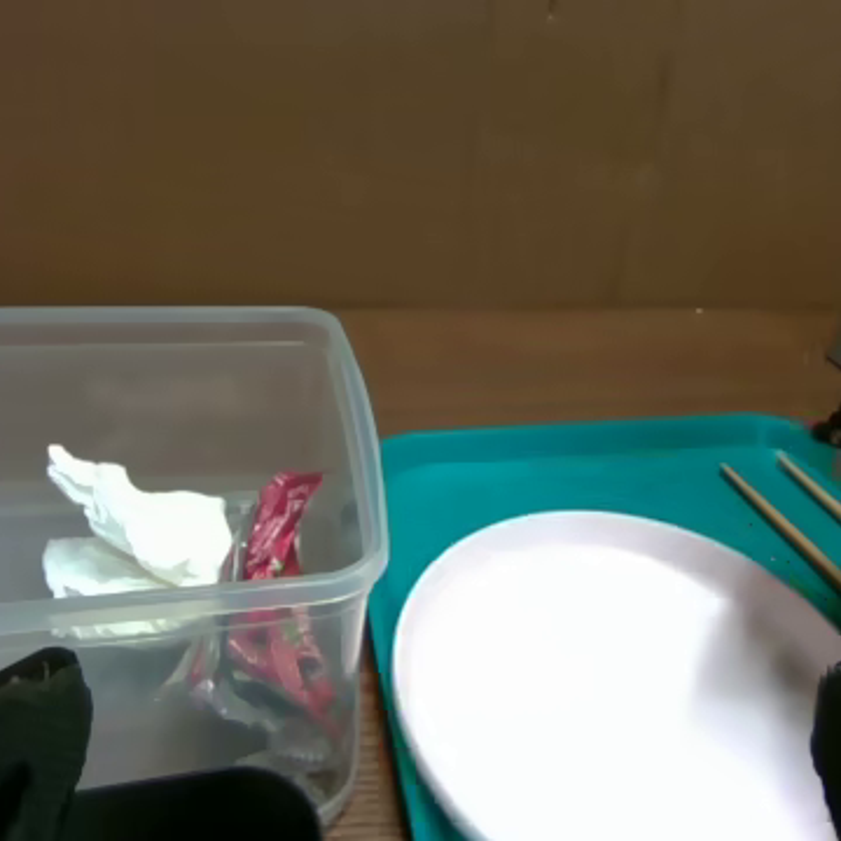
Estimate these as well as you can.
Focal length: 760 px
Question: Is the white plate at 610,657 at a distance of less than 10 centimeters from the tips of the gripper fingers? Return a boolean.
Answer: false

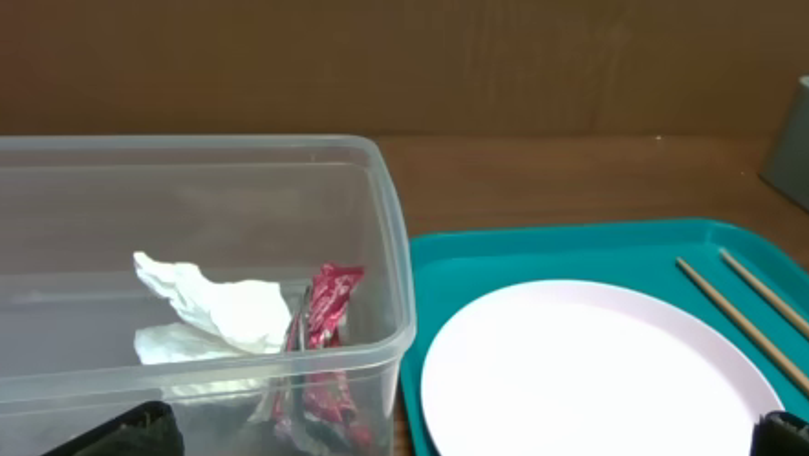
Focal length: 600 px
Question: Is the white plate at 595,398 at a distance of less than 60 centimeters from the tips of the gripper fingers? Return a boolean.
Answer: true

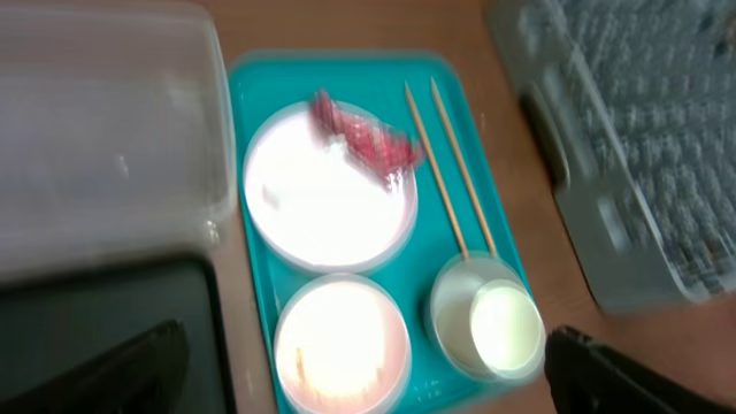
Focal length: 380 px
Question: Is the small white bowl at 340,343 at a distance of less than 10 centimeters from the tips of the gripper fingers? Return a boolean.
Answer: false

